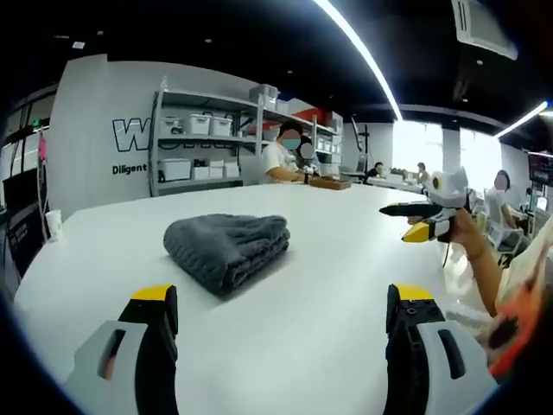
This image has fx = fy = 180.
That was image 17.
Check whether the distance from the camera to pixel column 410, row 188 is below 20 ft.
yes
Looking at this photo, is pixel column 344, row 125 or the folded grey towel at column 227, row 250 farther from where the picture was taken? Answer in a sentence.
Of the two, pixel column 344, row 125 and the folded grey towel at column 227, row 250, the farther is pixel column 344, row 125.
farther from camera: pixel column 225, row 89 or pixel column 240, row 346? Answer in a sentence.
Between pixel column 225, row 89 and pixel column 240, row 346, the one lying at greater depth is pixel column 225, row 89.
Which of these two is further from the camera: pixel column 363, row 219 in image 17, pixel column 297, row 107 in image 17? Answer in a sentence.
Seen from the camera, of pixel column 363, row 219 in image 17 and pixel column 297, row 107 in image 17 the further one is pixel column 297, row 107 in image 17.
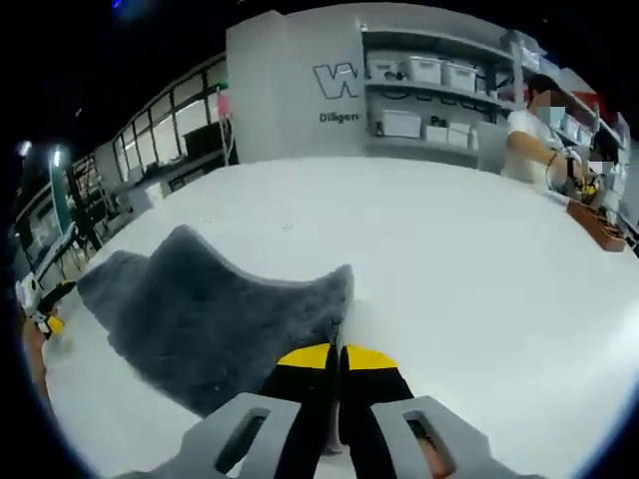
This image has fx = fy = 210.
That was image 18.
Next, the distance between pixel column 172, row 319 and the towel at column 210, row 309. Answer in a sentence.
Taking depth into account, pixel column 172, row 319 and the towel at column 210, row 309 are 0.2 ft apart.
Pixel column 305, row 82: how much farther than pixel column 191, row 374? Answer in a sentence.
With pixel column 191, row 374 set to zero depth, pixel column 305, row 82 sits at 5.7 ft.
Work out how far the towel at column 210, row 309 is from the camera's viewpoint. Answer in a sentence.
The towel at column 210, row 309 appears at a camera distance of 0.6 ft.
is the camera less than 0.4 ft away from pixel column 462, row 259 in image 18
no
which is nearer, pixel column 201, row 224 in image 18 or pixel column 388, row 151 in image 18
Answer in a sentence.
Between pixel column 201, row 224 in image 18 and pixel column 388, row 151 in image 18, the one that comes first in depth is pixel column 201, row 224 in image 18.
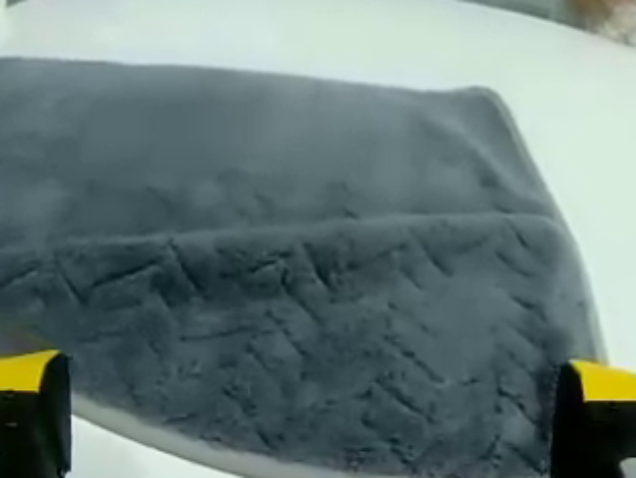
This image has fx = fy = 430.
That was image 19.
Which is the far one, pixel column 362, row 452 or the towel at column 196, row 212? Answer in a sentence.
Between pixel column 362, row 452 and the towel at column 196, row 212, the more distant from the lens is the towel at column 196, row 212.
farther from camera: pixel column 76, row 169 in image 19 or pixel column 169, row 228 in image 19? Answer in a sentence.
From the camera's viewpoint, the farther of pixel column 76, row 169 in image 19 and pixel column 169, row 228 in image 19 is pixel column 76, row 169 in image 19.
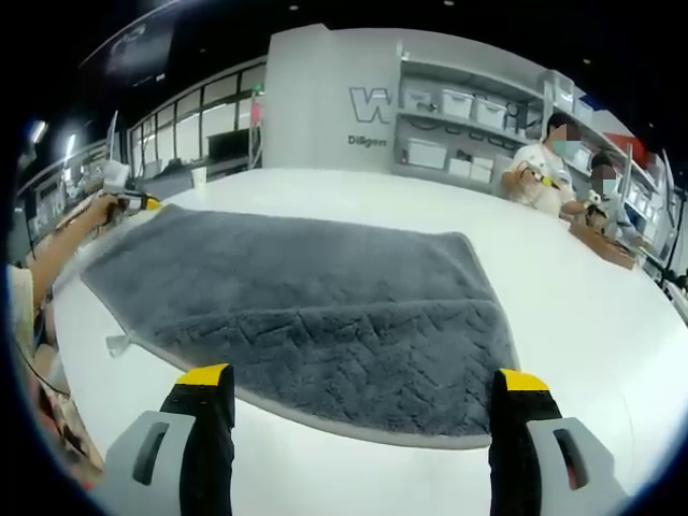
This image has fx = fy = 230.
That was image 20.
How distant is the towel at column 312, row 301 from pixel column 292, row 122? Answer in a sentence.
The distance of pixel column 292, row 122 from the towel at column 312, row 301 is about 9.5 ft.
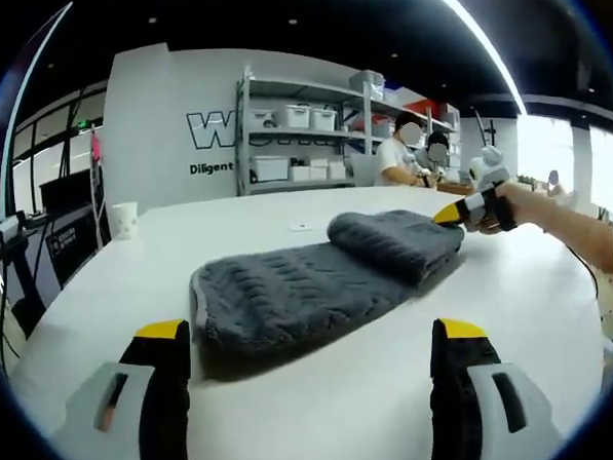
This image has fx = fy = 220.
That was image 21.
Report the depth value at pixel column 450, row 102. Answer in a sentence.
From the viewpoint of this photo, pixel column 450, row 102 is 12.4 ft away.
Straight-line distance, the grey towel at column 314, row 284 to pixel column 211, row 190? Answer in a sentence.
The distance separating the grey towel at column 314, row 284 and pixel column 211, row 190 is roughly 8.3 ft.
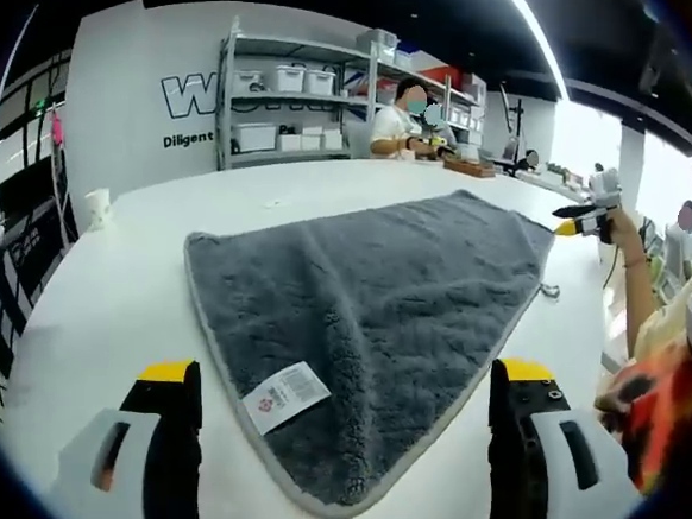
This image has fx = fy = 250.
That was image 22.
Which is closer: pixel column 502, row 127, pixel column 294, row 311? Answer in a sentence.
Of pixel column 502, row 127 and pixel column 294, row 311, the shallower in depth is pixel column 294, row 311.
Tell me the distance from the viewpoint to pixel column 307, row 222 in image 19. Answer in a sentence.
The distance between the lens and pixel column 307, row 222 in image 19 is 0.7 ft.
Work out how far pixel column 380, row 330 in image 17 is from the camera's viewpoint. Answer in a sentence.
Pixel column 380, row 330 in image 17 sits 0.5 ft from the camera.
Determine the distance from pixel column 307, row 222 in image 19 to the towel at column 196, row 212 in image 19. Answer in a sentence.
The segment joining pixel column 307, row 222 in image 19 and the towel at column 196, row 212 in image 19 has a length of 0.2 ft.
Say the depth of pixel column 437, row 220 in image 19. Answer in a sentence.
The distance from the camera to pixel column 437, row 220 in image 19 is 0.7 ft.
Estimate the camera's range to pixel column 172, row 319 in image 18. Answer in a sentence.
The image puts pixel column 172, row 319 in image 18 at a depth of 0.6 ft.
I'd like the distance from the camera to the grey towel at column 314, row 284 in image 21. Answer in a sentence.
The distance between the lens and the grey towel at column 314, row 284 in image 21 is 0.7 ft.
